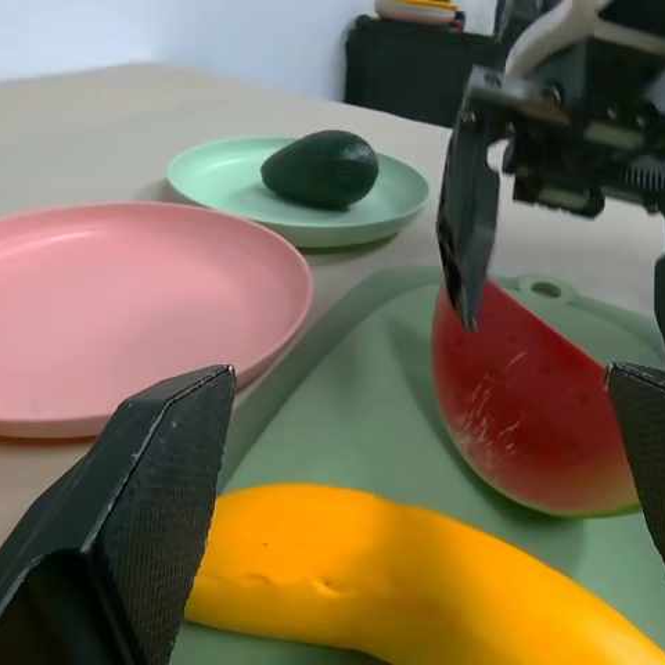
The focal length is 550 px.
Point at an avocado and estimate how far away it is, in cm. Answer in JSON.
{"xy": [327, 169], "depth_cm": 39.8}
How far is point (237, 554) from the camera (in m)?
0.140
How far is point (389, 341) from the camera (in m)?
0.276
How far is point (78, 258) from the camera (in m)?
0.314
